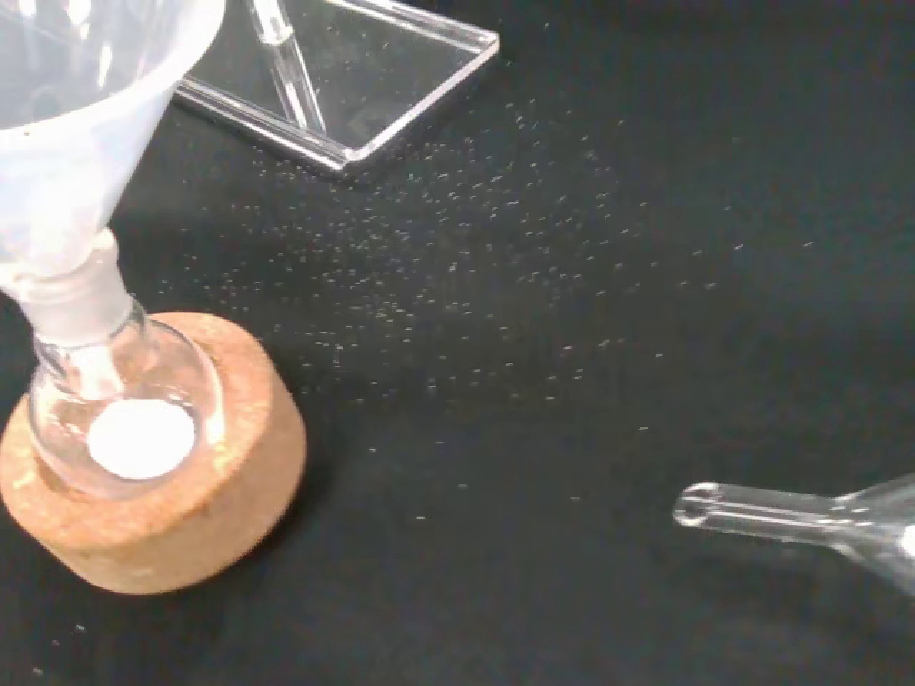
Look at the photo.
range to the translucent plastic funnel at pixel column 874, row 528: 21.0 centimeters
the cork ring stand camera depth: 22.3 centimeters
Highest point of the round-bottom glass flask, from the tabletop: 6.5 centimeters
